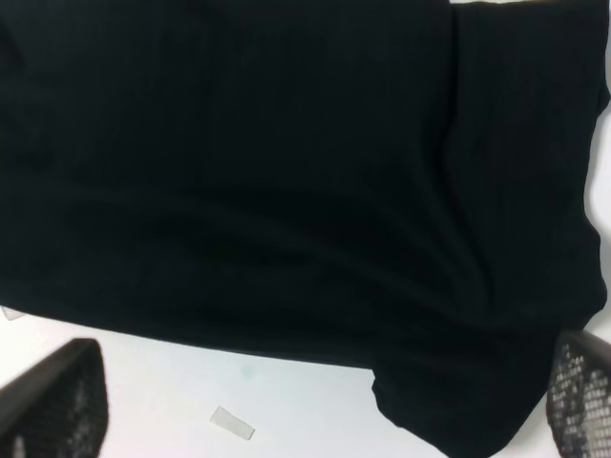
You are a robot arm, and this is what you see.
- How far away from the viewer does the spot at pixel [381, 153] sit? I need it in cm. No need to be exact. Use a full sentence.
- From where the picture was taken, the spot at pixel [381, 153] is about 36 cm away.
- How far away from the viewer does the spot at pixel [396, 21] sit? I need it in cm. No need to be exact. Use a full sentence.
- From where the picture was taken, the spot at pixel [396, 21] is about 34 cm away.
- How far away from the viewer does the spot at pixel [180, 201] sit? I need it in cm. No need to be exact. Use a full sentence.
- From where the picture was taken, the spot at pixel [180, 201] is about 38 cm away.
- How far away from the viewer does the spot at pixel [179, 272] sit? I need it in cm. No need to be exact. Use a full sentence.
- From where the picture was taken, the spot at pixel [179, 272] is about 38 cm away.
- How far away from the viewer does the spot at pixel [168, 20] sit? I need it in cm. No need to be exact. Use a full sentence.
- From where the picture was taken, the spot at pixel [168, 20] is about 36 cm away.
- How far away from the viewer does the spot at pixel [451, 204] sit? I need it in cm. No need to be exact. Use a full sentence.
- From where the picture was taken, the spot at pixel [451, 204] is about 35 cm away.
